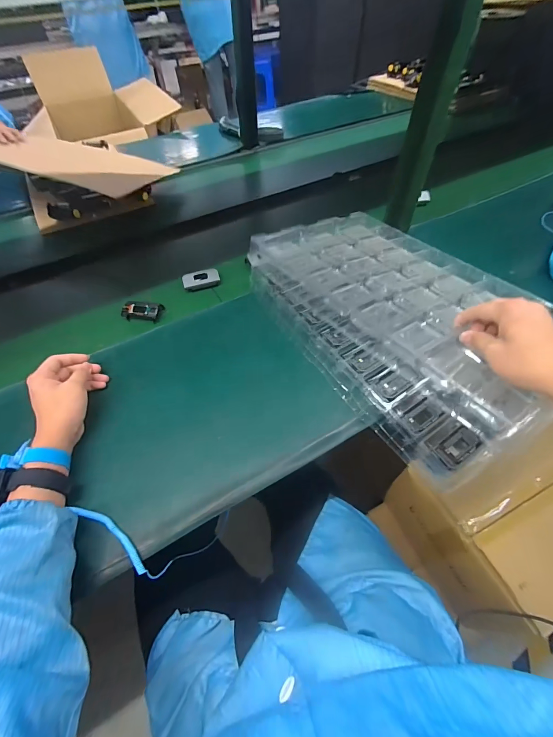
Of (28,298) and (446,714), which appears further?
(28,298)

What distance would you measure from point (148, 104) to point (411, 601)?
5.864 ft

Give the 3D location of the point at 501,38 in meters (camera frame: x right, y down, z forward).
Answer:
(0.838, -1.228, 1.215)

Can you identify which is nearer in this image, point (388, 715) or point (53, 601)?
point (388, 715)

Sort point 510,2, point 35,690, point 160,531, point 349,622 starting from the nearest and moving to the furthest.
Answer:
point 35,690 < point 349,622 < point 160,531 < point 510,2

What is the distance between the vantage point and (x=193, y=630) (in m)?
0.45

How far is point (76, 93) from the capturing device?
4.719 feet

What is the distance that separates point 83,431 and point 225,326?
0.29 m

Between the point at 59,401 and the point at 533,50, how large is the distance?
1891 mm

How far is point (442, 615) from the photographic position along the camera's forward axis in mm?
432

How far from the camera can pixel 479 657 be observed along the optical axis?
84.7cm

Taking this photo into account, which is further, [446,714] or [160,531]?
[160,531]

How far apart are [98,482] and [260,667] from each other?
0.966 feet

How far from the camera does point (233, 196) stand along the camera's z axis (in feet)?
3.69

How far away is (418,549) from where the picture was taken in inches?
30.67

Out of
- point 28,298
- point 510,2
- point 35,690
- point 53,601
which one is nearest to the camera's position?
point 35,690

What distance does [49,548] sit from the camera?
35.0 centimetres

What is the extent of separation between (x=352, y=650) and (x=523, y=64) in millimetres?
1894

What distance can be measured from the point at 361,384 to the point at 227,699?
402 mm

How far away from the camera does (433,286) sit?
545 millimetres

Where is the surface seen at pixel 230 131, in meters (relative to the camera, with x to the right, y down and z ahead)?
(-0.167, -0.858, 1.182)

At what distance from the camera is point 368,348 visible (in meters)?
0.52

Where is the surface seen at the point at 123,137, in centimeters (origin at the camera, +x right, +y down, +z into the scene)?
(-58.6, -88.7, 125.5)
